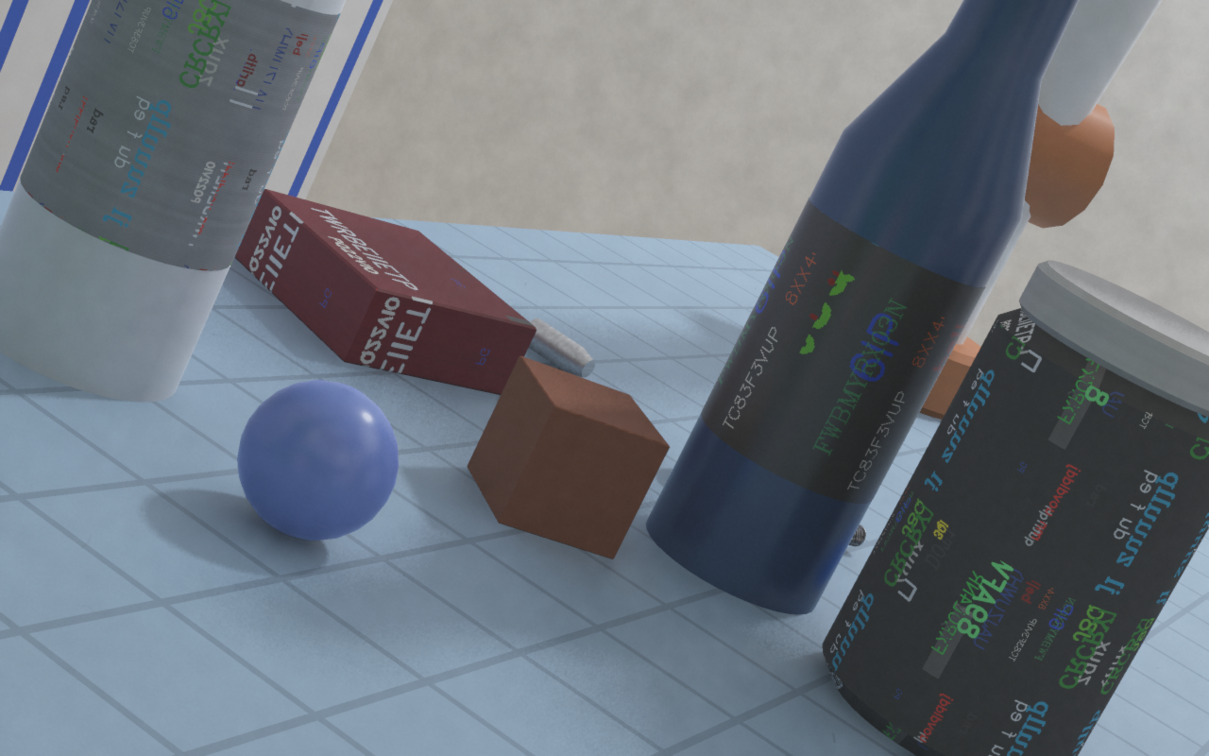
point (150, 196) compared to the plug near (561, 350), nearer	point (150, 196)
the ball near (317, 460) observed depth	507 millimetres
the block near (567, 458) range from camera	606 millimetres
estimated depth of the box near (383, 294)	679 millimetres
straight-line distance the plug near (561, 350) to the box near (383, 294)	130 millimetres
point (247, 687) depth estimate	442 millimetres
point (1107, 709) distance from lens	712 millimetres
